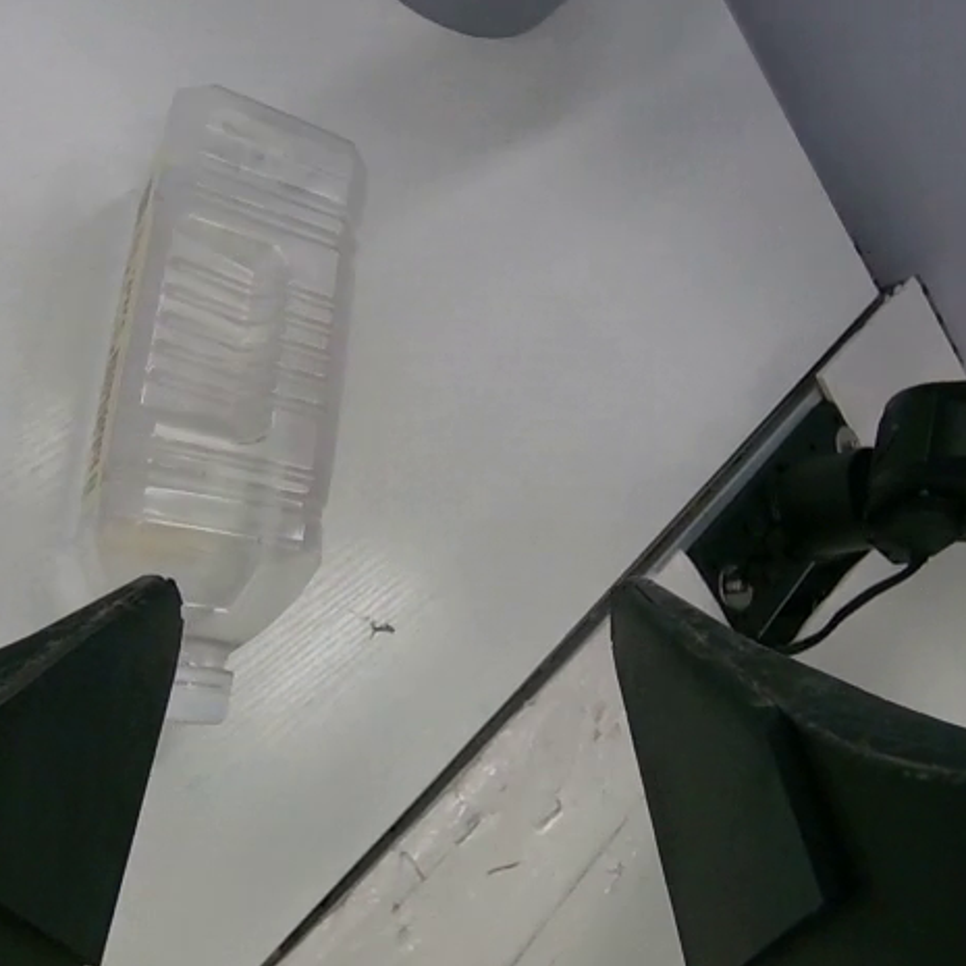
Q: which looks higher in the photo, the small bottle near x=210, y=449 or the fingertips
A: the small bottle near x=210, y=449
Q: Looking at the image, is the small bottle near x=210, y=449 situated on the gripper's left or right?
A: left
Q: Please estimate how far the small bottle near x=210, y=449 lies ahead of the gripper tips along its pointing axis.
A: 10.2 cm
